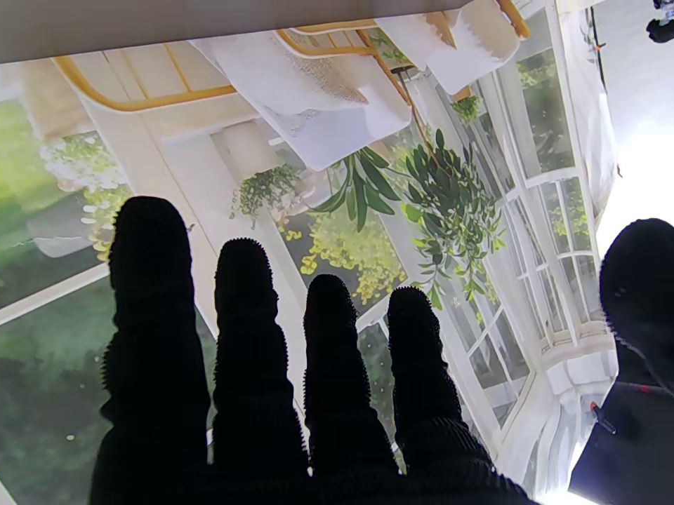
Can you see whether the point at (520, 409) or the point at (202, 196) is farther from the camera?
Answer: The point at (520, 409)
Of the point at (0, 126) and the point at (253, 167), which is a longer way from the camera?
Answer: The point at (253, 167)
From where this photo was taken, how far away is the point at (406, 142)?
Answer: 0.690m
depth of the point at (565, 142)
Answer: 0.949m
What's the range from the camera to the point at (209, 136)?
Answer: 0.472m
